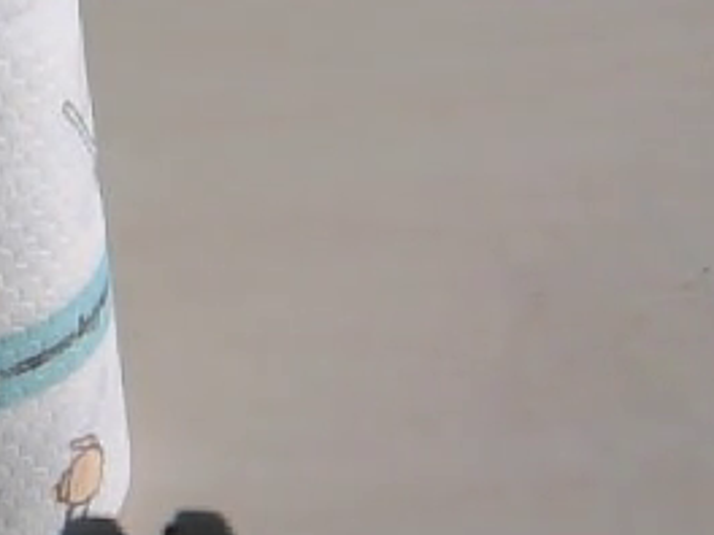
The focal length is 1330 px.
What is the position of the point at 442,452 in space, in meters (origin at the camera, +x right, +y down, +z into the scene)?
(0.024, 0.053, 0.387)

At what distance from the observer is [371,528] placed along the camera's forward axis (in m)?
0.362

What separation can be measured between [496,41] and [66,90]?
0.341m

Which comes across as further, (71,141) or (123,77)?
(123,77)

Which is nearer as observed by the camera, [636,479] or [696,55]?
[636,479]

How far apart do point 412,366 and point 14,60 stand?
188 mm

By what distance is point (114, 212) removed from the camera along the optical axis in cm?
48.7

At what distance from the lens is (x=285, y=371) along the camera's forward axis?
414 mm

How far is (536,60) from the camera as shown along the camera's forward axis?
58.4 centimetres

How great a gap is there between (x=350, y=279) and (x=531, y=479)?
10.5 centimetres

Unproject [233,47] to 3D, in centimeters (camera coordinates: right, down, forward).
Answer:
(-5.5, -9.9, 59.8)

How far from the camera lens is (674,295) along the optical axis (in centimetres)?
44.8

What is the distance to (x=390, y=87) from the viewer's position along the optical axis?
0.565 metres

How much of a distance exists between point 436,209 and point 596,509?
0.150m

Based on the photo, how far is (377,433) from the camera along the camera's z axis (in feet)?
1.287

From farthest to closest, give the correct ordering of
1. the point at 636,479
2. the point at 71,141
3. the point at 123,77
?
the point at 123,77
the point at 636,479
the point at 71,141

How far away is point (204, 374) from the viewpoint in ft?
1.353

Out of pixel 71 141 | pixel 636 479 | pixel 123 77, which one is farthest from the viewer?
pixel 123 77

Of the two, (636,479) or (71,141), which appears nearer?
(71,141)

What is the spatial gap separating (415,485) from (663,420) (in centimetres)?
7.6

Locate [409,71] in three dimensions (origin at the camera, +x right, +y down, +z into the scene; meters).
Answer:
(0.022, -0.083, 0.576)

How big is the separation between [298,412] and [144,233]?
0.111m

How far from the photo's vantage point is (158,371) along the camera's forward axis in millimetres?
413
